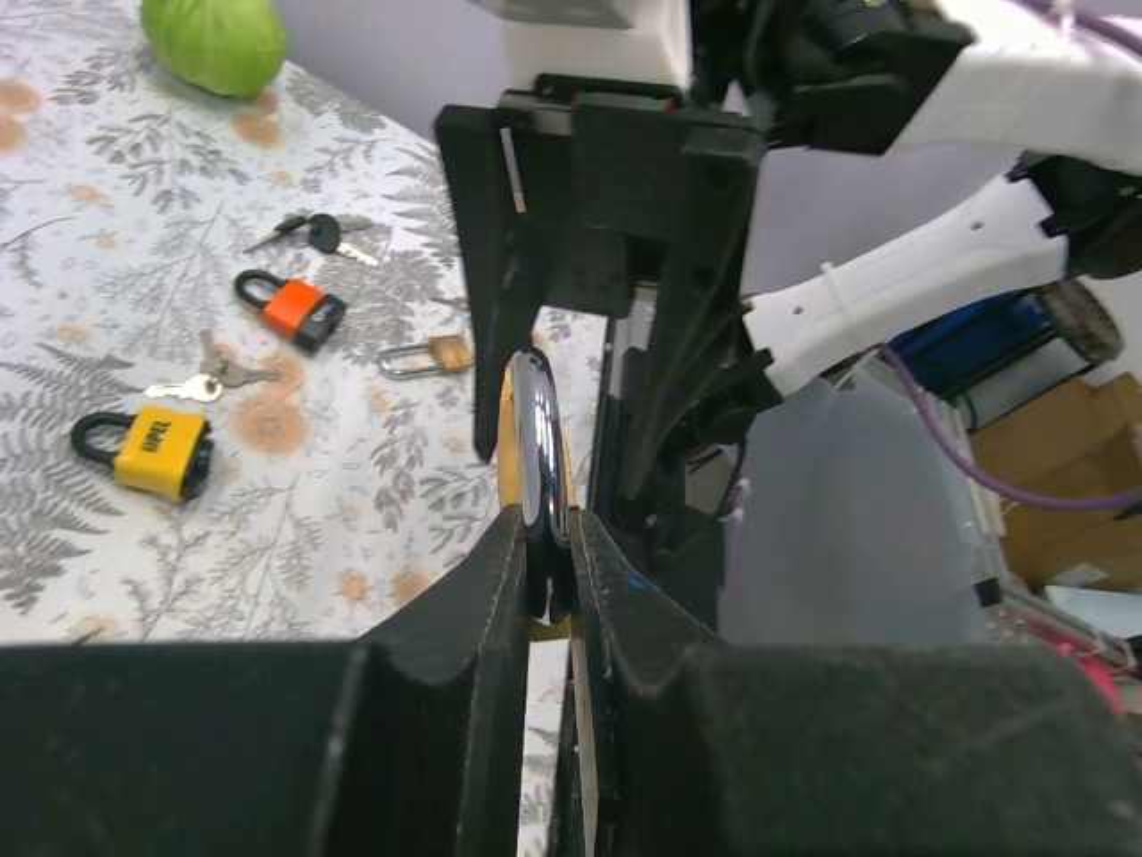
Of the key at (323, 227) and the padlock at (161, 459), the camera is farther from the key.
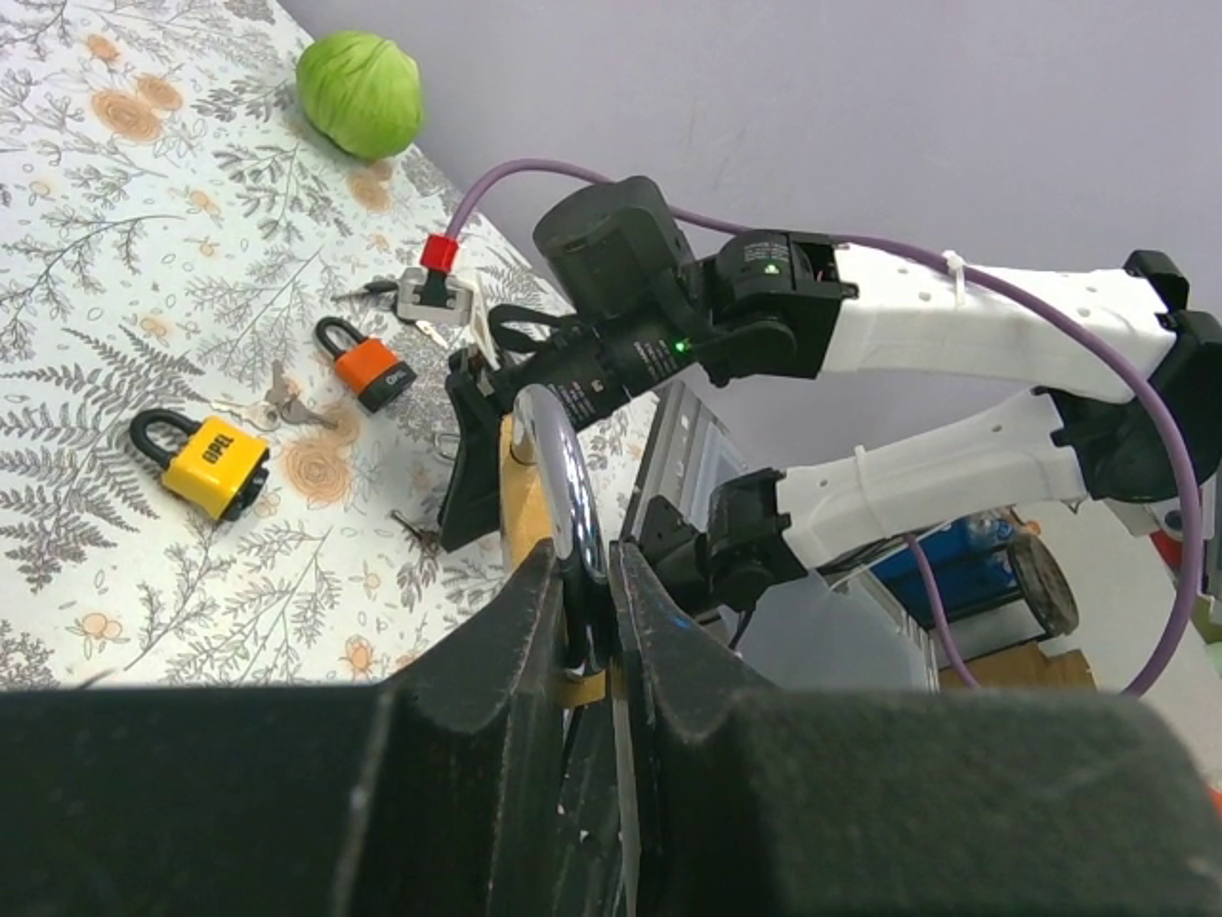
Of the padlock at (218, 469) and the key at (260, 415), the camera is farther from the key.
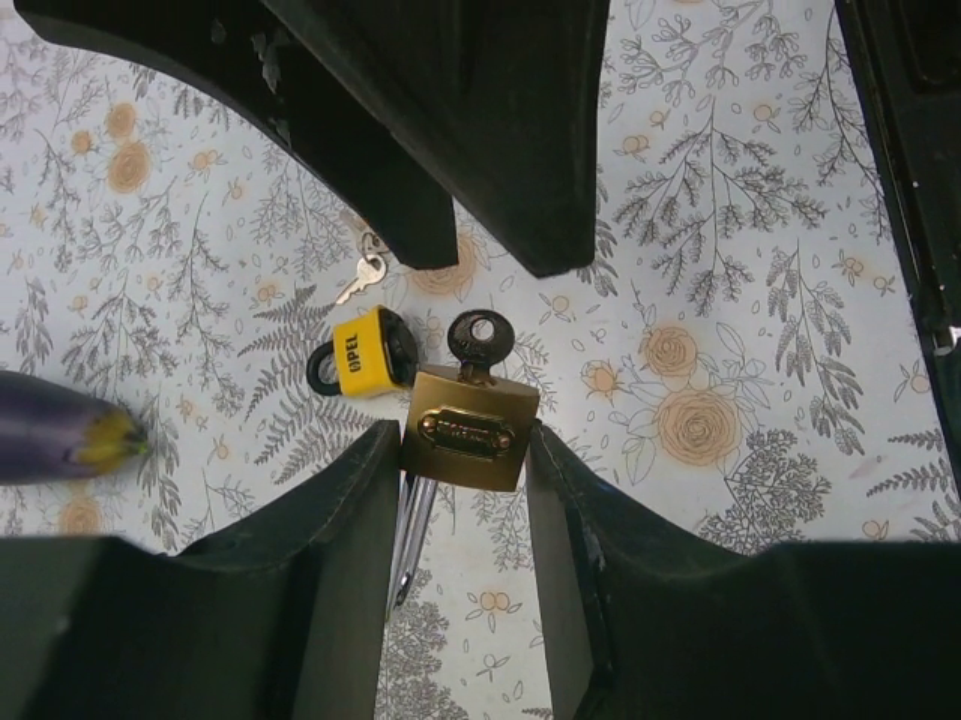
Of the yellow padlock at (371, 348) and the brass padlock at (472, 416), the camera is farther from the yellow padlock.
